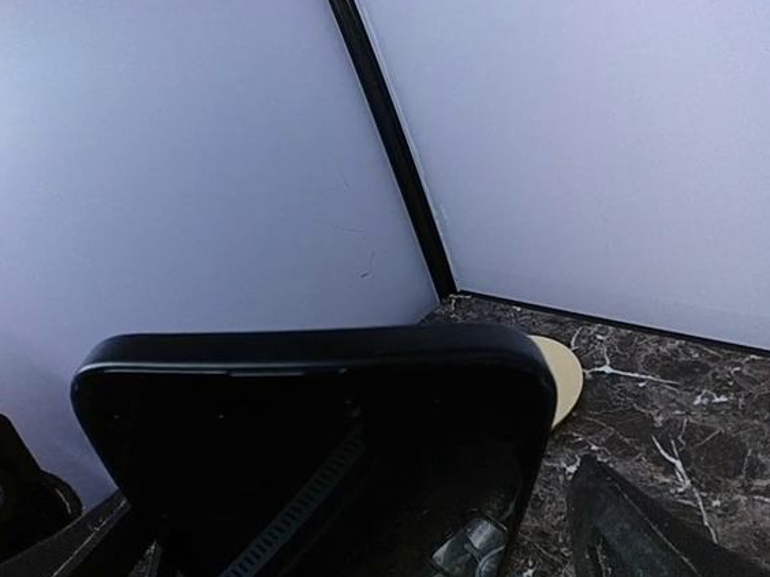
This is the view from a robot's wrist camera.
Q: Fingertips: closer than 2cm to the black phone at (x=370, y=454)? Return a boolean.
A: false
